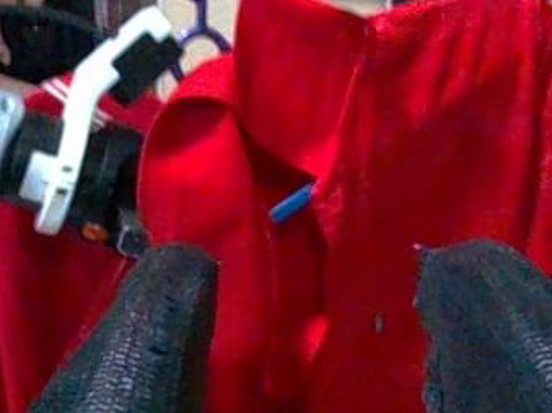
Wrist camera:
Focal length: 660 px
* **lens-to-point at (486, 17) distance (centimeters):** 34.6
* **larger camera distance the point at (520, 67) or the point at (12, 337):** point at (12, 337)
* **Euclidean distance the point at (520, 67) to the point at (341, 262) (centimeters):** 14.0
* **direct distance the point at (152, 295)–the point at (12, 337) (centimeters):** 36.9
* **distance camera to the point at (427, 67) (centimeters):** 34.8
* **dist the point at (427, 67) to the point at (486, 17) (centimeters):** 4.1
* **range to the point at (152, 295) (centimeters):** 7.7
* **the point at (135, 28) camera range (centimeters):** 31.6
